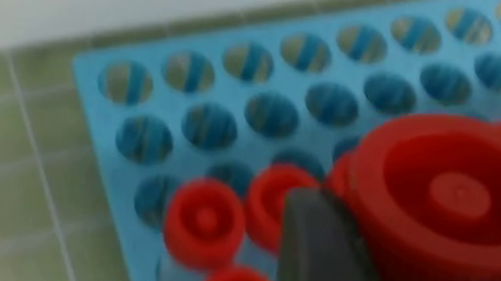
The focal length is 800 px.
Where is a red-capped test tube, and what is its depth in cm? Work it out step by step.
Location: (205, 218)
Endpoints: (164, 238), (238, 248)
Size in the image = sqrt((238 - 164)^2 + (248 - 238)^2) = 75 px
Real size: about 2.7 cm
Distance from the camera = focal length * real size / size in the image = 800 * 2.7 / 75 = 28.8 cm
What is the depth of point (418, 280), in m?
0.101
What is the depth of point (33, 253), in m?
0.392
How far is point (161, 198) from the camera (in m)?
0.371
